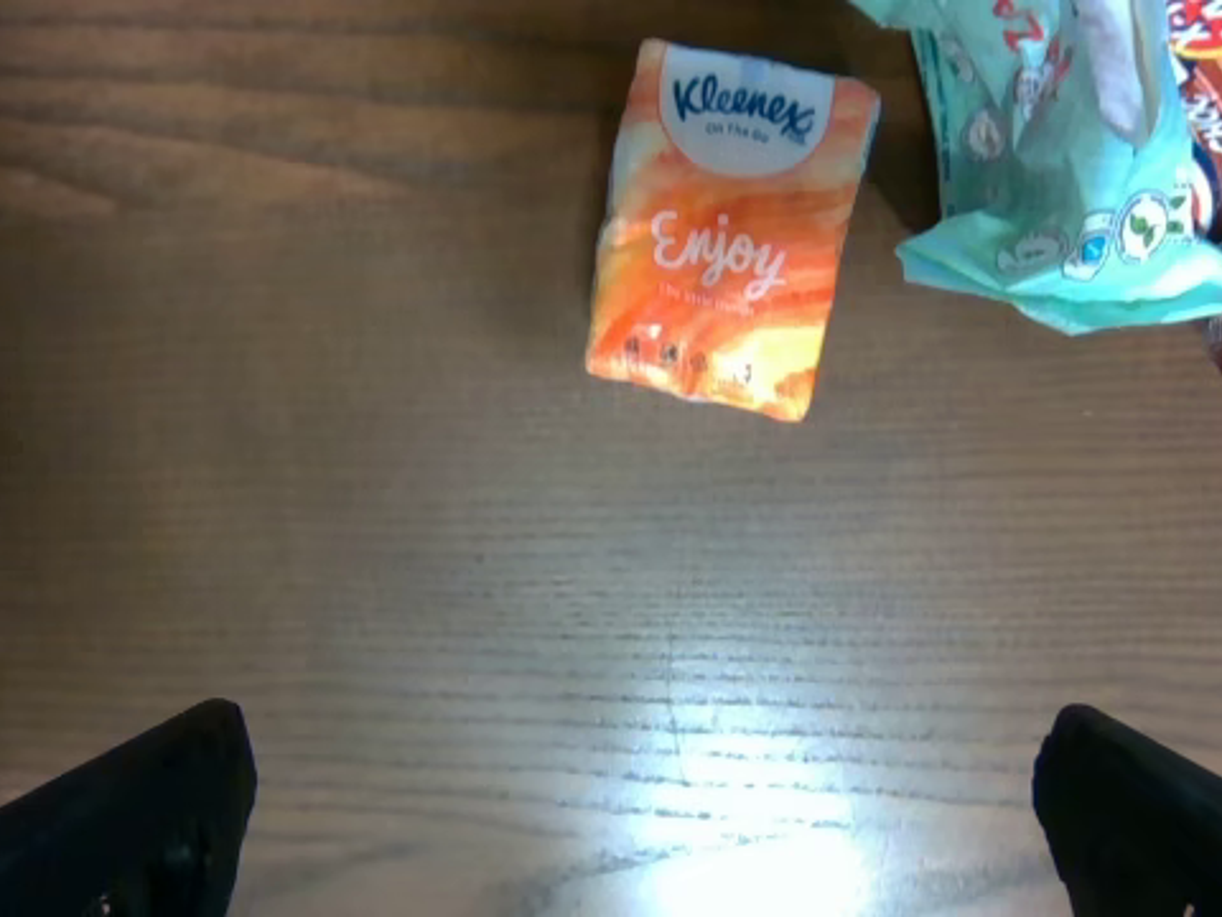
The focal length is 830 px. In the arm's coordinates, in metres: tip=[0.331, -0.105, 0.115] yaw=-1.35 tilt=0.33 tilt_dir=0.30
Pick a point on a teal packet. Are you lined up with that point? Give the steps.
Teal packet: pixel (1070, 240)
Spot straight below the gripper: (650, 528)
Error right in the image ≈ 0.082 m
Error up in the image ≈ 0.068 m
Image right, in the arm's axes = (cos(yaw), sin(yaw)) = (cos(-1.35), sin(-1.35)) = (0.219, -0.976)
Image up, in the arm's axes = (-sin(yaw), cos(yaw)) = (0.976, 0.219)
Move = error right × image right + error up × image up = 0.082 × (0.219, -0.976) + 0.068 × (0.976, 0.219) = (0.084, -0.065) m
Target = tip + move = (0.331, -0.105) + (0.084, -0.065) = (0.415, -0.170) m
Distance to move = √(0.084² + (-0.065)²) = 0.106 m
Lined up (within 0.02 m)? 0.106 ≥ 0.02, so no
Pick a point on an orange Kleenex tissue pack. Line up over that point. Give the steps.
Orange Kleenex tissue pack: pixel (742, 149)
Spot straight below the gripper: (650, 528)
Error right in the image ≈ 0.019 m
Error up in the image ≈ 0.088 m
Image right, in the arm's axes = (cos(yaw), sin(yaw)) = (cos(-1.35), sin(-1.35)) = (0.219, -0.976)
Image up, in the arm's axes = (-sin(yaw), cos(yaw)) = (0.976, 0.219)
Move = error right × image right + error up × image up = 0.019 × (0.219, -0.976) + 0.088 × (0.976, 0.219) = (0.090, 0.001) m
Target = tip + move = (0.331, -0.105) + (0.090, 0.001) = (0.421, -0.104) m
Distance to move = √(0.090² + 0.001²) = 0.090 m
Lined up to begin with (within 0.02 m)? 0.090 ≥ 0.02, so no
